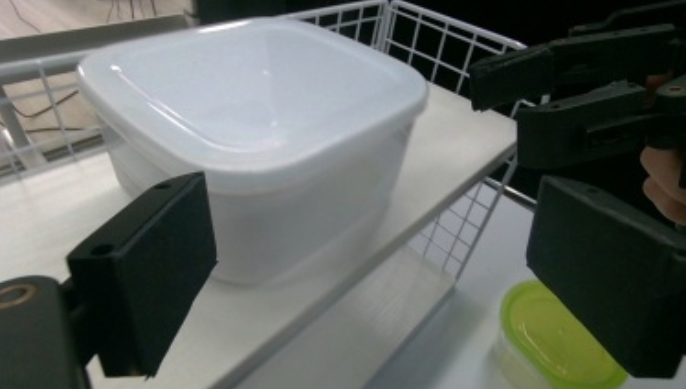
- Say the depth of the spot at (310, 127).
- 14.1 cm.
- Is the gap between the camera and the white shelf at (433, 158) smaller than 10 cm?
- No.
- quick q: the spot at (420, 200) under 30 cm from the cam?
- Yes.
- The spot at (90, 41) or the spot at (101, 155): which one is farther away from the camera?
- The spot at (90, 41).
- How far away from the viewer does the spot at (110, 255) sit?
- 6.2 cm.
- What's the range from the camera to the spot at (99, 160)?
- 21.5 cm.
